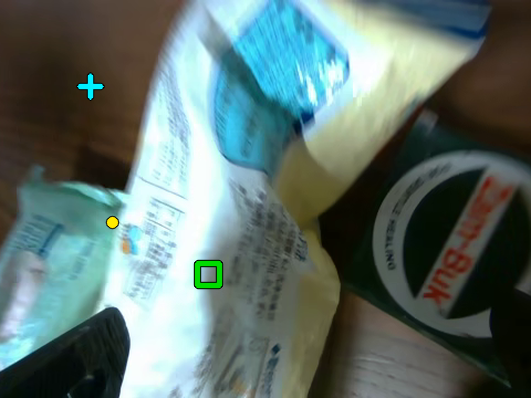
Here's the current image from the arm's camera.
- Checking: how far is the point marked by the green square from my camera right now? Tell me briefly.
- Depth: 11.5 cm.
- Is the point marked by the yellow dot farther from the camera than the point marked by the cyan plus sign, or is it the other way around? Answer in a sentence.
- The point marked by the cyan plus sign is the farther one.
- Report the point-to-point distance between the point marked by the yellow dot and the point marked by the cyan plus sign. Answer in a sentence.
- It's about 10.9 cm.
